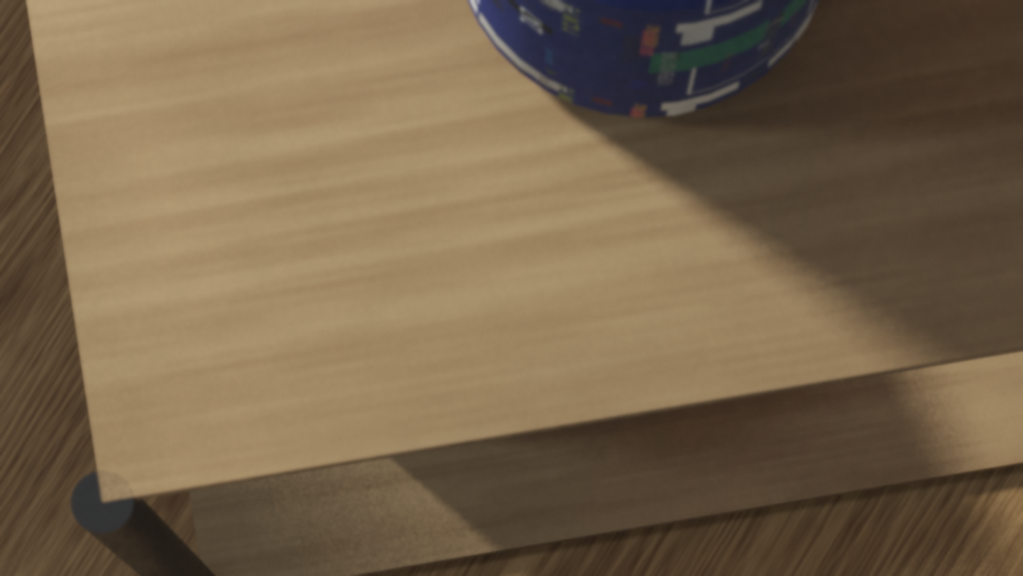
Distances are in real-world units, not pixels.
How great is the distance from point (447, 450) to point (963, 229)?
24.7 cm

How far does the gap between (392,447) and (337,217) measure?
0.143 ft

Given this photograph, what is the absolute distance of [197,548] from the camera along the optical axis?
2.913 feet

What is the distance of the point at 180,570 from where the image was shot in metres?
0.762

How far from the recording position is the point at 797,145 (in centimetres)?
66.8

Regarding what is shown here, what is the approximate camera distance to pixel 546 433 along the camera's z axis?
887 millimetres

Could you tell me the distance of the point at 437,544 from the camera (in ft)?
2.895

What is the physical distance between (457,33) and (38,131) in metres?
0.258

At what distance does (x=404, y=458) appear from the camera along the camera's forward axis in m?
0.886

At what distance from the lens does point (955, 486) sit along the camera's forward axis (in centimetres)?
89.0

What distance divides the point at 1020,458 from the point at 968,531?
0.072 ft

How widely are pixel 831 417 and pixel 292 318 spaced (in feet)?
0.838

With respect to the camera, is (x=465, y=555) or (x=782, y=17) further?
(x=465, y=555)

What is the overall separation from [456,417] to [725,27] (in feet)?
0.327

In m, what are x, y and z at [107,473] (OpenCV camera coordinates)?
(-0.073, 0.033, 0.658)

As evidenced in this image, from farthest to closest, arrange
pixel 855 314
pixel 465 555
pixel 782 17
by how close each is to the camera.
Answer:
pixel 465 555
pixel 855 314
pixel 782 17

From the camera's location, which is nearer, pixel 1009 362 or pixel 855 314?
pixel 855 314

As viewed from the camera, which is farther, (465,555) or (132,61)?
(465,555)

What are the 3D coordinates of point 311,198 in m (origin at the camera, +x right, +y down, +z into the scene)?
(-0.037, -0.016, 0.666)

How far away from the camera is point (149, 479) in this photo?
0.658 m

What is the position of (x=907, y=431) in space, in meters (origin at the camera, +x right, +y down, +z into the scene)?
(0.097, 0.035, 0.887)

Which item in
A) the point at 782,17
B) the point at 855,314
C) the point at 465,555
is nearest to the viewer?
the point at 782,17

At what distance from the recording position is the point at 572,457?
0.886 m
